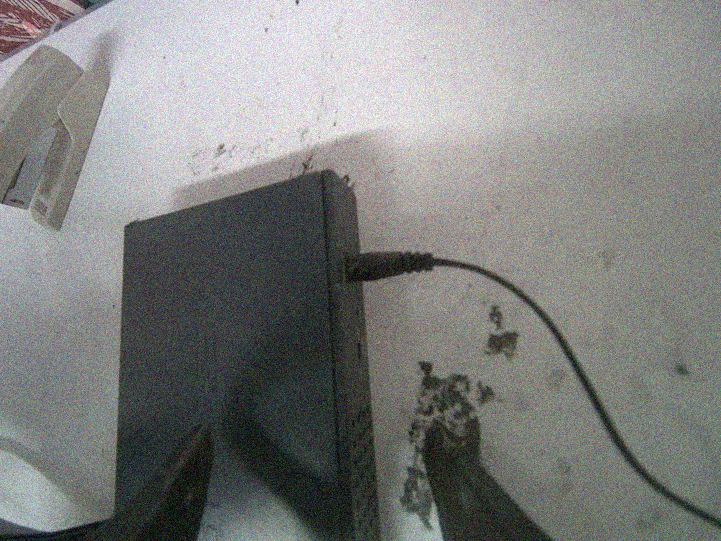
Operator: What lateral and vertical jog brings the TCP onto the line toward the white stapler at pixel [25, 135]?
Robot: 17.2 cm left and 7.1 cm up
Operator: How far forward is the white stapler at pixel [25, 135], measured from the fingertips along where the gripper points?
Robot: 13.2 cm
